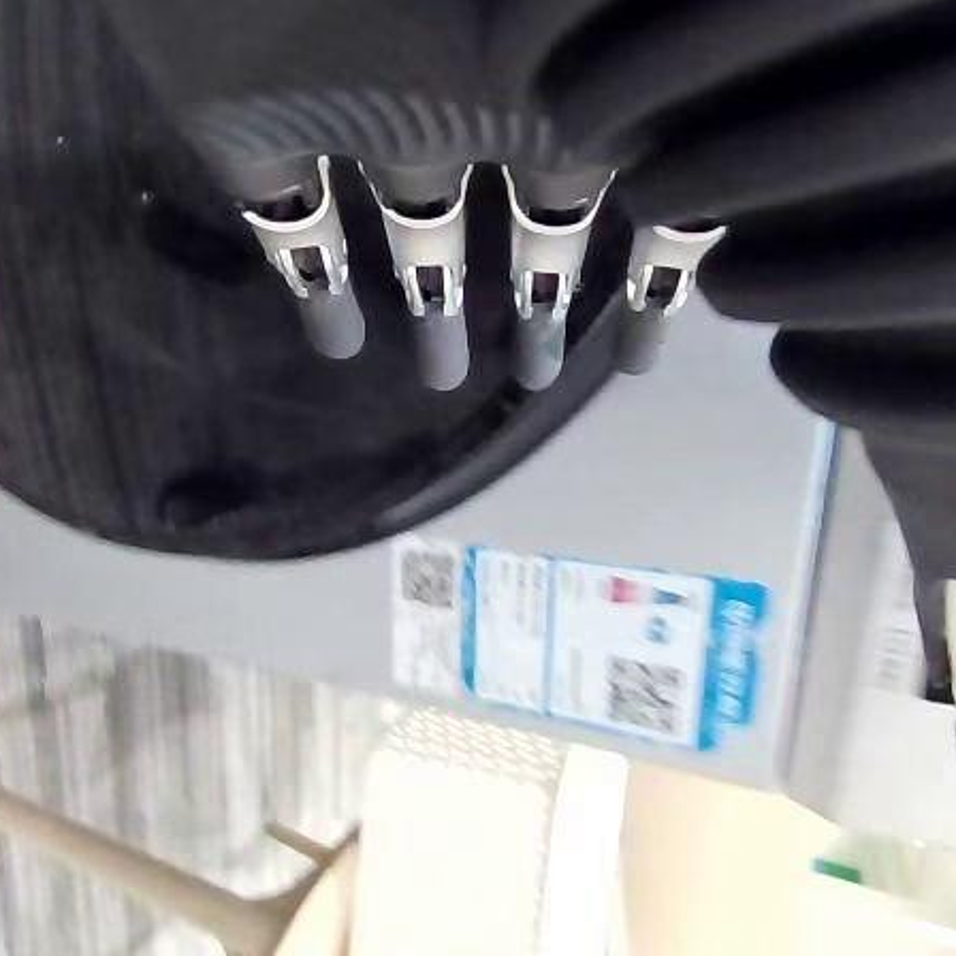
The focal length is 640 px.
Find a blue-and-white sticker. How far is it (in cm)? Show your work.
Position in the image: (604, 647)
Edge pixels: (394, 622), (760, 670)
Apparent span = √((760 − 394)² + (670 − 622)²) = 369 px
Actual span ≈ 14.8 cm
Distance = focal length × actual span ÷ apparent span = 640 × 14.8 ÷ 369 = 25.7 cm
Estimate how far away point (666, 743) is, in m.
0.250
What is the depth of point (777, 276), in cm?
6.8
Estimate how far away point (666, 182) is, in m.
0.065
